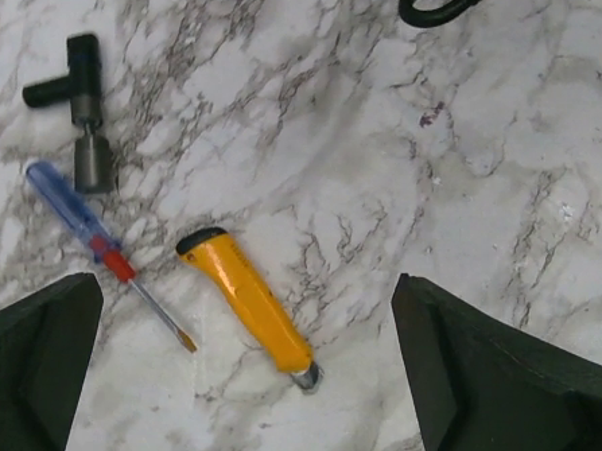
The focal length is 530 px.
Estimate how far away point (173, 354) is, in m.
0.396
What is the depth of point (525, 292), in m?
0.377
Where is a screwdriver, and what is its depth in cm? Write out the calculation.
Location: (42, 175)
Edge pixels: (33, 163), (190, 351)
Span in pixels = sqrt((190 - 33)^2 + (351 - 163)^2) = 245 px
Physical span ≈ 18.9 cm
Depth = focal length * physical span / span in pixels = 530 * 18.9 / 245 = 40.9 cm
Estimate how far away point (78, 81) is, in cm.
40.3
